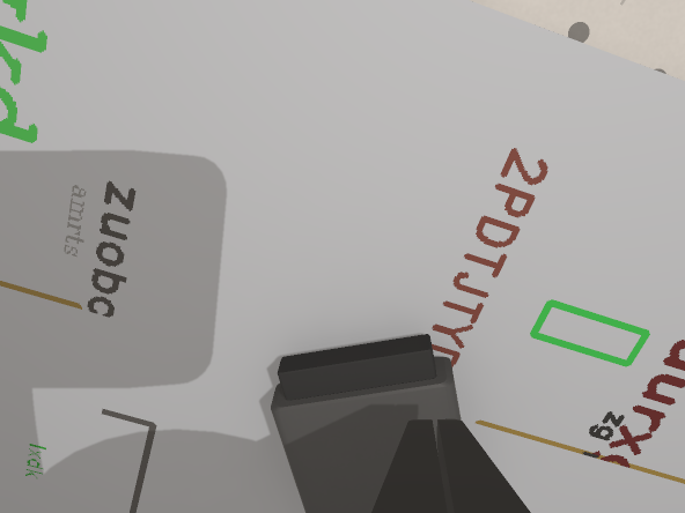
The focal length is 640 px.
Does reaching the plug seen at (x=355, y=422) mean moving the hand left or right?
Left.

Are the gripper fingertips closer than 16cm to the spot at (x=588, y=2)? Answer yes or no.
Yes.

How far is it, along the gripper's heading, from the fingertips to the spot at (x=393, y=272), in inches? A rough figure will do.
Approx. 1in.

